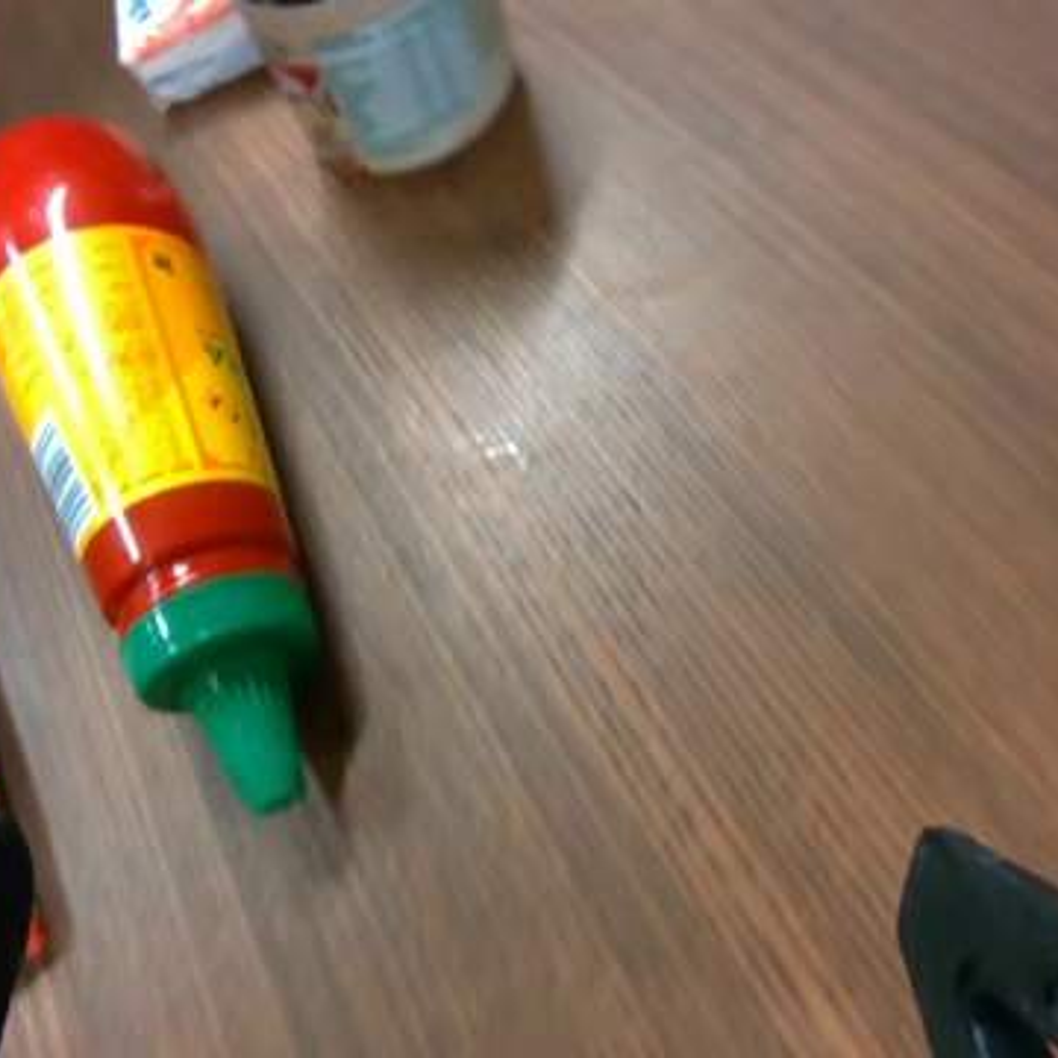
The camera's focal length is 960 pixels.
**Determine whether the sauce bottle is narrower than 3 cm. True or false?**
False

